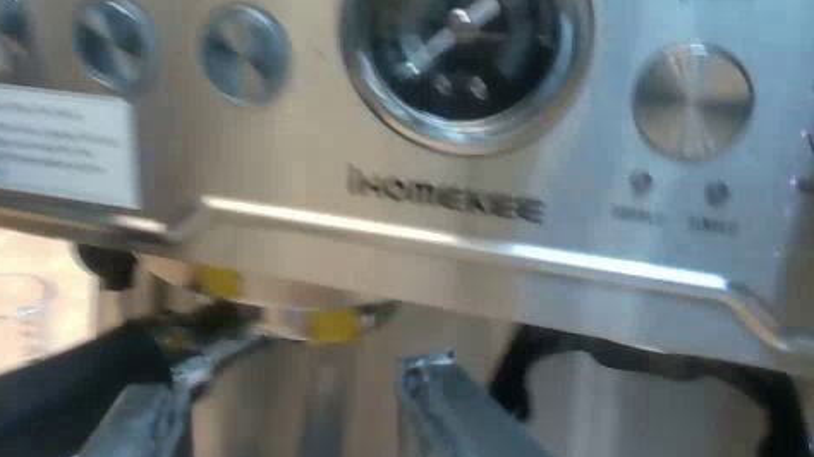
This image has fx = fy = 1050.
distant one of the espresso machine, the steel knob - the espresso machine
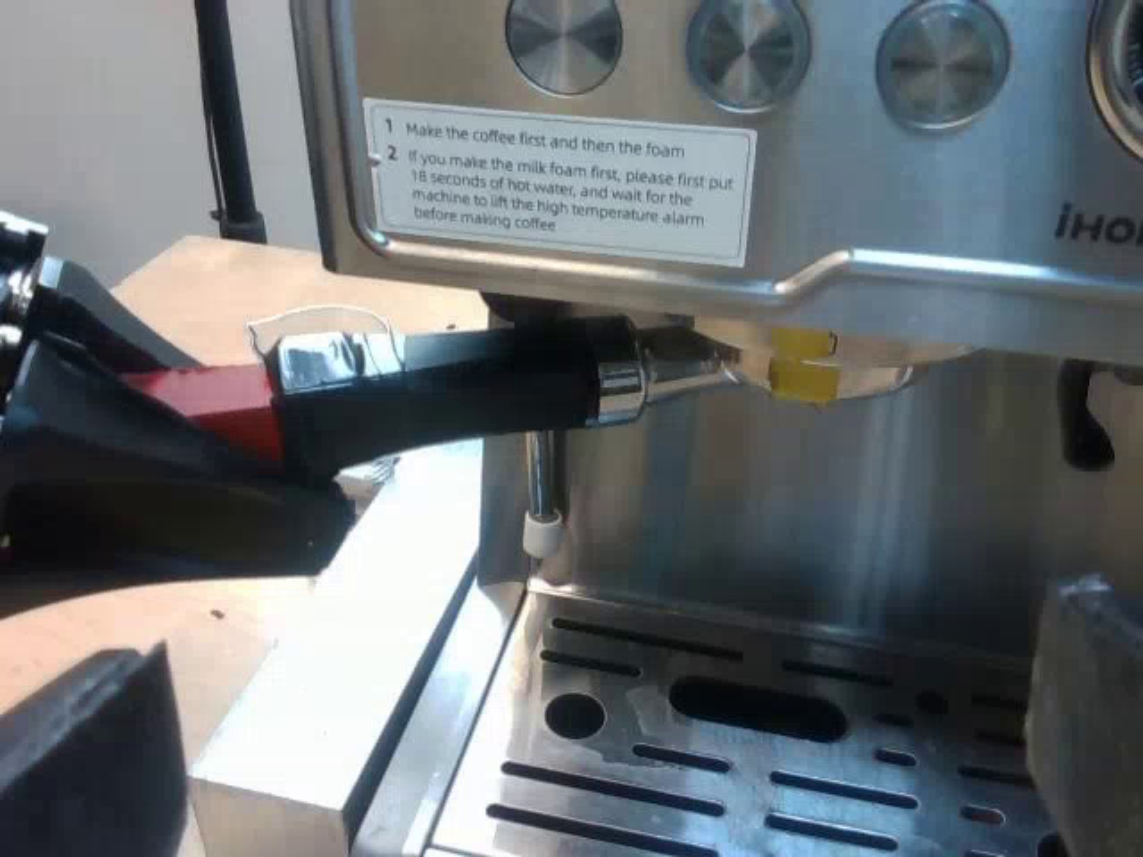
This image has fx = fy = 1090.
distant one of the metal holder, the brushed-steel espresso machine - the metal holder
